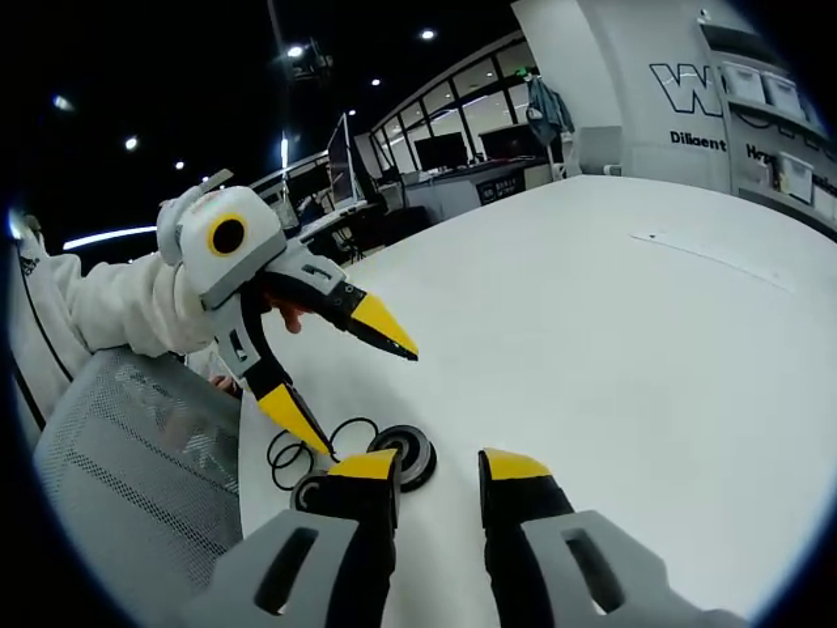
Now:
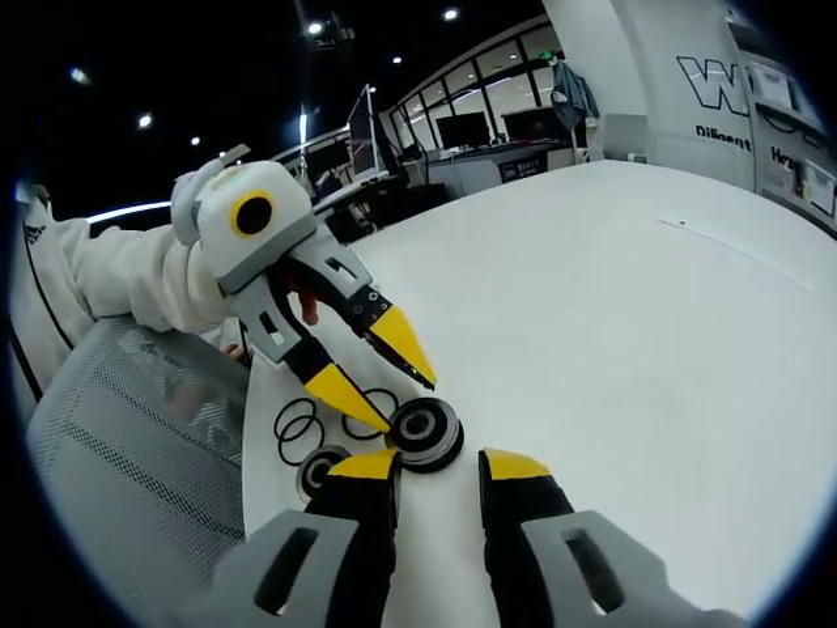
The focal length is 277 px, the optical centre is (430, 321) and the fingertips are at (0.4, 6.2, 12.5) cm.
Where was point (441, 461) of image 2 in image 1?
[416, 481]
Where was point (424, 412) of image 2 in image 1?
[400, 439]
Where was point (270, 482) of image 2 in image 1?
[265, 504]
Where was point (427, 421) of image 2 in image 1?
[402, 447]
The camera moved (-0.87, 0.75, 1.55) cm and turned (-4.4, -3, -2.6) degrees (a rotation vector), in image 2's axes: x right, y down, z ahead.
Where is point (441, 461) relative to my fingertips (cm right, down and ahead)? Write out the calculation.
In image 1: (416, 481)
Lens distortion: too large to triangulate
Depth by eye: about 12.8 cm
Right of the camera: about 0.6 cm
Down from the camera: about 7.1 cm
From the fingertips = (right, down, depth) - fingertips = (0.6, 7.1, 12.8) - (0.4, 6.2, 12.5) = (0.2, 0.9, 0.3) cm
Would closing now pinch that exact spot? yes
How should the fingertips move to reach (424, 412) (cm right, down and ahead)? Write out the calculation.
In image 1: (400, 439)
Lens distortion: too large to triangulate
Depth by eye: about 14.3 cm
Right of the camera: about -0.3 cm
Down from the camera: about 4.9 cm
From the fingertips = (right, down, depth) - fingertips = (-0.3, 4.9, 14.3) - (0.4, 6.2, 12.5) = (-0.7, -1.3, 1.8) cm
Would closing now pinch that exact spot? no
